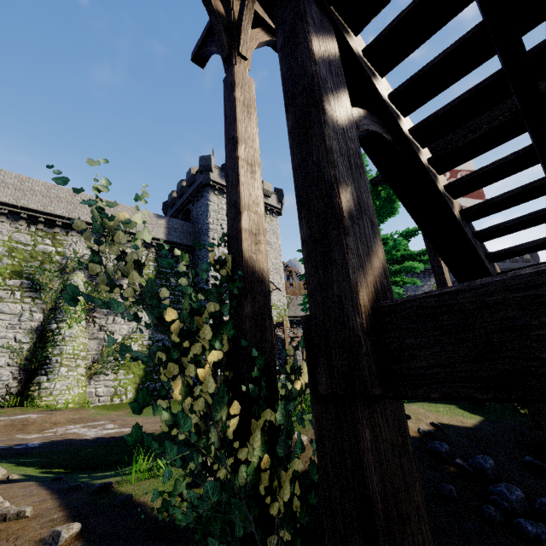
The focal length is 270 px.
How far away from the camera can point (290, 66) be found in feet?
5.99

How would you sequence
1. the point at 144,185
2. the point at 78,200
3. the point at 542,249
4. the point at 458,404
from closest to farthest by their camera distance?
the point at 144,185 → the point at 542,249 → the point at 458,404 → the point at 78,200

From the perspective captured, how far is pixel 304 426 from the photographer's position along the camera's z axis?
85.4 inches

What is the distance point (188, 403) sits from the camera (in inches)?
63.2

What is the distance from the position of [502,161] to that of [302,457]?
156 inches

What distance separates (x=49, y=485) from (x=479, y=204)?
7105 mm

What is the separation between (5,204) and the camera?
741 inches

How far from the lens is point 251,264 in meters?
2.62

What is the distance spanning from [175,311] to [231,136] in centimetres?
229

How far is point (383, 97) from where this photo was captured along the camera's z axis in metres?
2.37

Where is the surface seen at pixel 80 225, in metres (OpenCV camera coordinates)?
(-1.35, -0.33, 1.92)

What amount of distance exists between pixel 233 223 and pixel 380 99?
67.6 inches

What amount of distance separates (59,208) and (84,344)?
34.5 ft

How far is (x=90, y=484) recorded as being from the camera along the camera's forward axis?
4.14 meters

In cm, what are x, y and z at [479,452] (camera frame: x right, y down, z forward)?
(295, 256, 390)

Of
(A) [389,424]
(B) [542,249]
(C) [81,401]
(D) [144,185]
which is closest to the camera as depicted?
(A) [389,424]

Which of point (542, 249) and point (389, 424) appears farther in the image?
point (542, 249)

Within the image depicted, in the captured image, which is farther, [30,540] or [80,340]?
[80,340]

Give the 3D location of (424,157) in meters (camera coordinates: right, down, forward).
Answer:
(1.53, -1.16, 2.75)

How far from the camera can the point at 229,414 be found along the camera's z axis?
2256mm

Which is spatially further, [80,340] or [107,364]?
[107,364]

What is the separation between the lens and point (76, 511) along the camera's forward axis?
3066 mm

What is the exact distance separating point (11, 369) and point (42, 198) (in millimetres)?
12081
